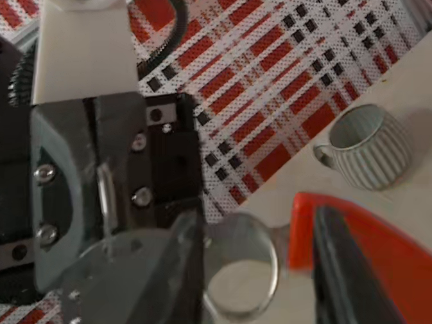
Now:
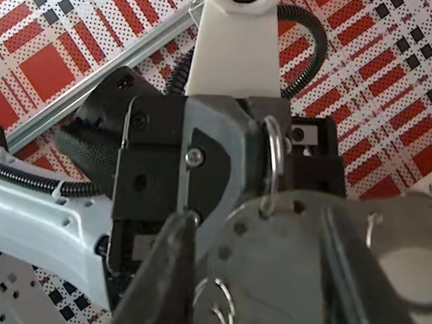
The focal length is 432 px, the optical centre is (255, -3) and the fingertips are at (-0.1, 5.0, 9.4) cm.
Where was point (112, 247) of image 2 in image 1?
out of view
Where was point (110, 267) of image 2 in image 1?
out of view
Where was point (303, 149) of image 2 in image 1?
[162, 127]
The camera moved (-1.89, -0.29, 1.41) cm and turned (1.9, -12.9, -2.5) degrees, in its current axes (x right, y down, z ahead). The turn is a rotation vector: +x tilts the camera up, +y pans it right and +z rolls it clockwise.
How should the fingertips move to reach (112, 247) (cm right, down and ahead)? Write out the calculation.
Match in image 1: out of view, so can't triangulate
Depth by eye ≈ 18.0 cm
Right of the camera ≈ -6.0 cm
Down from the camera ≈ 9.8 cm
Offset = (right, down, depth) - fingertips = (-6.0, 9.8, 18.0) - (-0.1, 5.0, 9.4) = (-5.9, 4.8, 8.6) cm
Between the fingers? no
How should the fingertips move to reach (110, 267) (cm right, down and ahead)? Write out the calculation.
Match in image 1: out of view, so can't triangulate
Depth by eye ≈ 17.7 cm
Right of the camera ≈ -6.0 cm
Down from the camera ≈ 10.4 cm
Offset = (right, down, depth) - fingertips = (-6.0, 10.4, 17.7) - (-0.1, 5.0, 9.4) = (-5.9, 5.4, 8.3) cm
Between the fingers? no
